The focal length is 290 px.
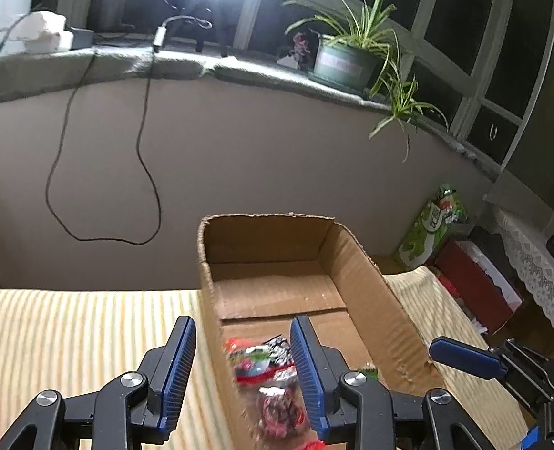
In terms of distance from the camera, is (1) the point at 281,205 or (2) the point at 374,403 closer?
(2) the point at 374,403

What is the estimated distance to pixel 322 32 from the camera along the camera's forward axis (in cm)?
58.4

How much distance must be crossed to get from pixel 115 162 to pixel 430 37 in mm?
1736

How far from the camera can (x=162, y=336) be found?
0.232m

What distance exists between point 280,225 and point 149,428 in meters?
0.278

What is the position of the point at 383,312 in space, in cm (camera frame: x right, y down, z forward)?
(11.1, 8.7, 27.8)

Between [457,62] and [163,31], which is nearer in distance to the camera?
[163,31]

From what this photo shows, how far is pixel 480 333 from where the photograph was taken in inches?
25.73

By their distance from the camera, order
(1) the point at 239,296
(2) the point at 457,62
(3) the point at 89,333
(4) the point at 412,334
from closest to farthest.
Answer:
(3) the point at 89,333 → (4) the point at 412,334 → (1) the point at 239,296 → (2) the point at 457,62

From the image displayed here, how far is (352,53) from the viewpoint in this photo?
1.753 feet

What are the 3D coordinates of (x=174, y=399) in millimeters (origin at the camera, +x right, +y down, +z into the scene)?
(-29, 51, 71)

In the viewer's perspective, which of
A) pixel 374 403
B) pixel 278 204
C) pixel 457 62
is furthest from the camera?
pixel 457 62

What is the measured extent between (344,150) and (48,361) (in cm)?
63.2

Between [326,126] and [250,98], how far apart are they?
0.172 m

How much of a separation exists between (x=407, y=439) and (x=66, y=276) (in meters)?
0.691

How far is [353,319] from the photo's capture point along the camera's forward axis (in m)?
0.309

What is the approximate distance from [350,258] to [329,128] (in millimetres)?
344

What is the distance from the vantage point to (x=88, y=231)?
1.635 feet

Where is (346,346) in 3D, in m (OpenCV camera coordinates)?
(0.074, 0.124, 0.279)

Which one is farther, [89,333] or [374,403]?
[89,333]

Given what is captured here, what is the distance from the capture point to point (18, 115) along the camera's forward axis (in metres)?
0.323

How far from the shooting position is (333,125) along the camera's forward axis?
57.8 cm

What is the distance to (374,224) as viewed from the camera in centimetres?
82.2
